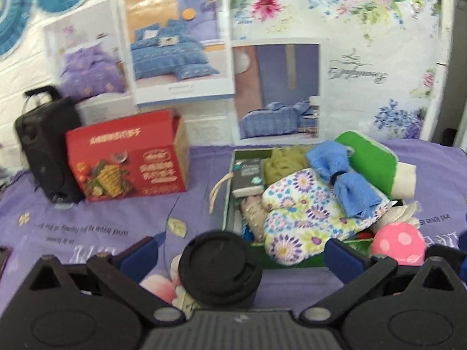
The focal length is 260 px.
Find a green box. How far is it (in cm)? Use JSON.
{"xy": [232, 186], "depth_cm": 41.5}
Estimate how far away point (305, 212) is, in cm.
34.3
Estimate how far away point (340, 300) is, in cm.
6.5
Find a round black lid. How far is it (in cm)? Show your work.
Location: (218, 269)
Edge pixels: (178, 265), (262, 274)
Size in pixels = √((262 − 178)² + (274 − 265)²) = 84 px
Actual size ≈ 8.2 cm
Depth = focal length × actual size / size in pixels = 260 × 8.2 / 84 = 25.4 cm
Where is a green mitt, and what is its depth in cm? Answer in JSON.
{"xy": [369, 162], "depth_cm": 35.9}
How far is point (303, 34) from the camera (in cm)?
41.7
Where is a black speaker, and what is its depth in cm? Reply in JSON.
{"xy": [47, 148], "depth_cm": 39.5}
